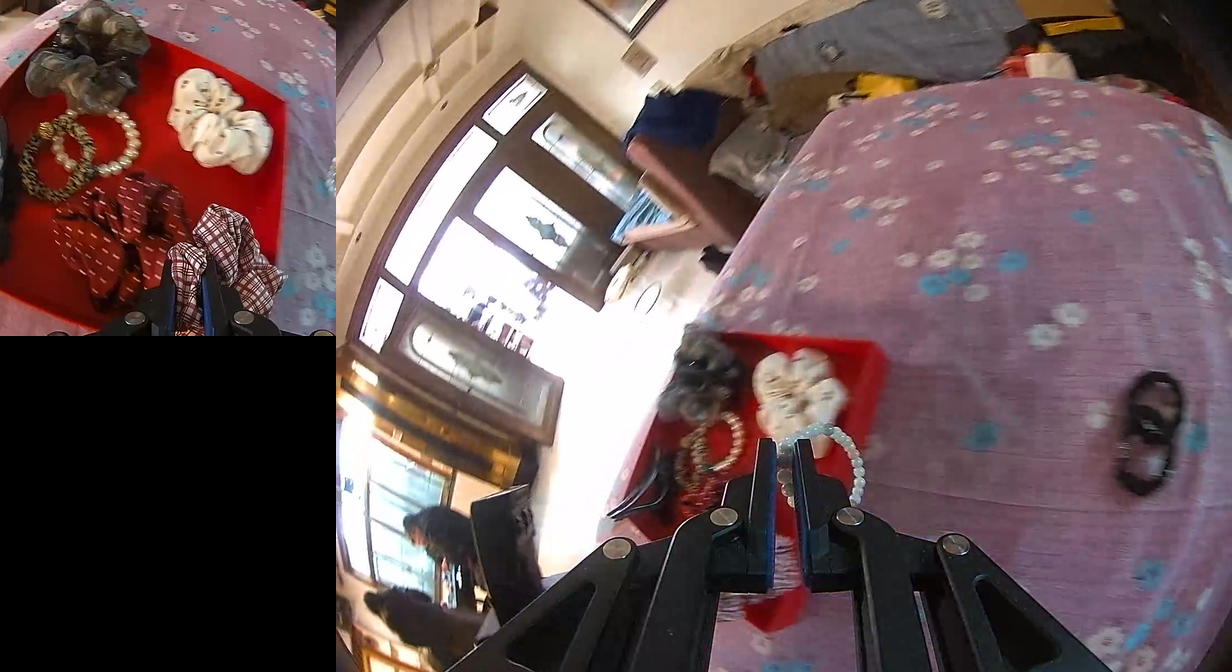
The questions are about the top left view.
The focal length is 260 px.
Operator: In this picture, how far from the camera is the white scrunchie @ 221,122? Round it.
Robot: 20 cm
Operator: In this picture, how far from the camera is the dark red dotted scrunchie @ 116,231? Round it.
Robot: 14 cm
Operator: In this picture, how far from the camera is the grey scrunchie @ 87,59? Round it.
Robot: 16 cm
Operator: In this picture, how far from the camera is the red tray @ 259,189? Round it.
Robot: 22 cm
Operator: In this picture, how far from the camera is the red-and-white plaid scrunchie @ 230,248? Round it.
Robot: 11 cm
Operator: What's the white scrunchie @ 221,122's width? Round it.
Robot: 10 cm
